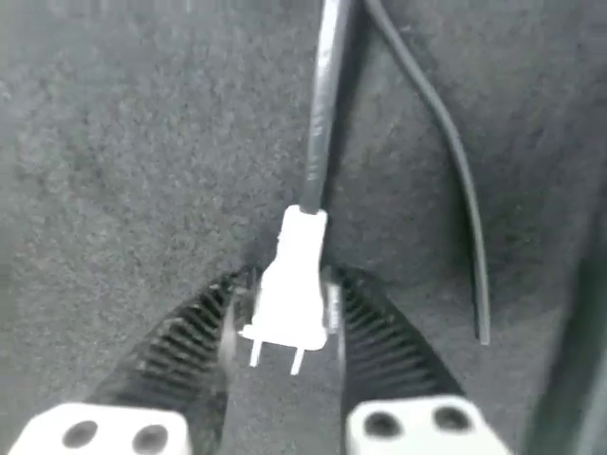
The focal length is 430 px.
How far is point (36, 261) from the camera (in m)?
0.12
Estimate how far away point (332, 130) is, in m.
0.10
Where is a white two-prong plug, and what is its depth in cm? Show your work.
Location: (289, 305)
Endpoints: (260, 278), (323, 301)
Apparent span = √((323 − 260)² + (301 − 278)²) = 67 px
Physical span ≈ 1.8 cm
Distance from the camera = focal length × physical span ÷ apparent span = 430 × 1.8 ÷ 67 = 11.6 cm
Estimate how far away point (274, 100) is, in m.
0.10
